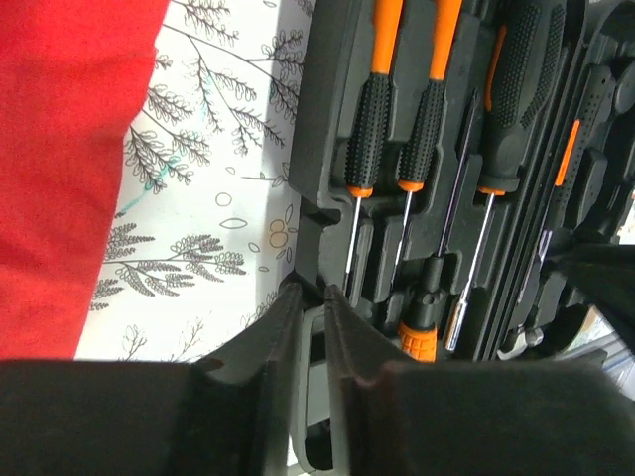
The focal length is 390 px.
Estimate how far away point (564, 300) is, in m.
0.318
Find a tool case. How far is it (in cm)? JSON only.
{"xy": [523, 306], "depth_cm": 26.9}
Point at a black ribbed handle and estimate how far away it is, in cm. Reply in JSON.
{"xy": [364, 144], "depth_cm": 14.5}
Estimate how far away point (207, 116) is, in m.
0.137
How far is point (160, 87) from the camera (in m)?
0.125
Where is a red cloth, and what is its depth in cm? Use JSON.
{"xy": [77, 57], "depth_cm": 9.7}
